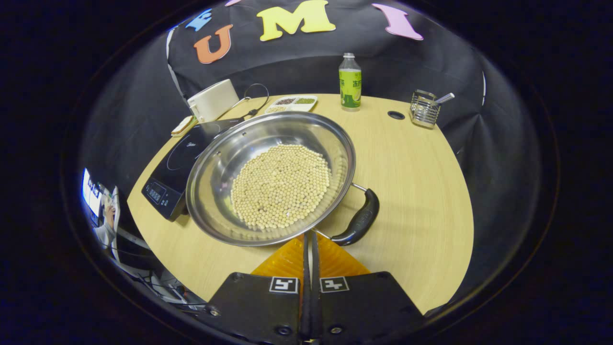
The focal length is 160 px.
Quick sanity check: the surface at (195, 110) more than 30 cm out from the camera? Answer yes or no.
yes
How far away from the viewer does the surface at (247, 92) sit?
68.5 cm
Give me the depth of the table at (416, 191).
21.9 cm
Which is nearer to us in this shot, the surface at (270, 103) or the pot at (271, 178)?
the pot at (271, 178)
